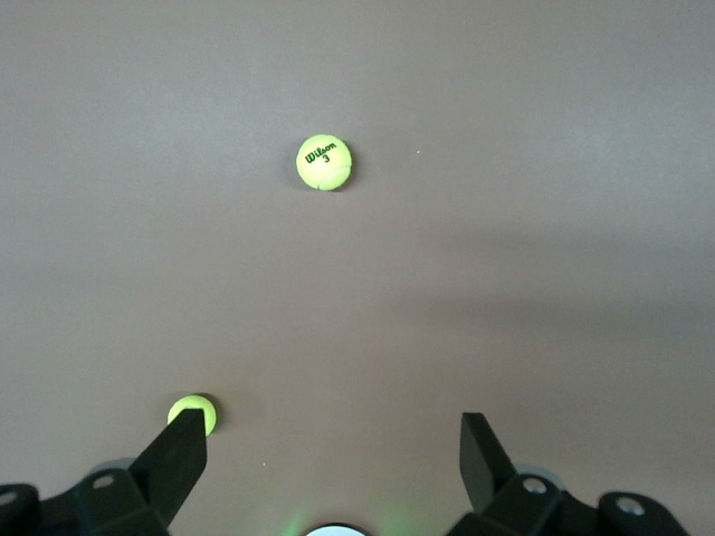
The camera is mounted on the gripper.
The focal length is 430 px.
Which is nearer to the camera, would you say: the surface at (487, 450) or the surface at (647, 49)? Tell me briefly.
That's the surface at (487, 450).

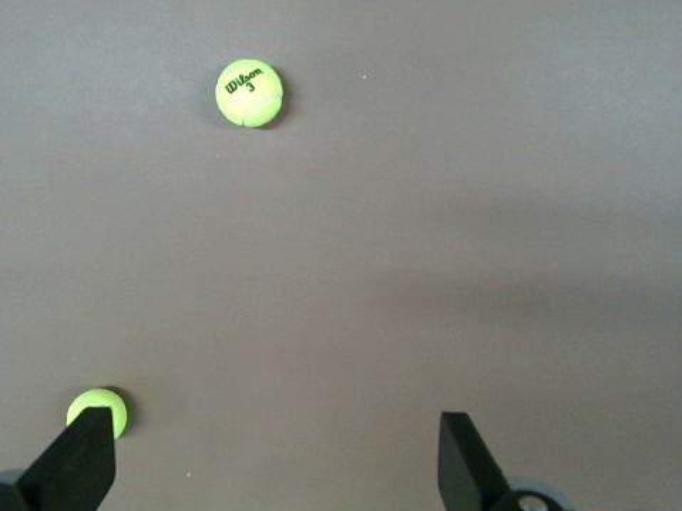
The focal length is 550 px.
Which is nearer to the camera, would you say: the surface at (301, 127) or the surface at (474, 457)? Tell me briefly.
That's the surface at (474, 457).

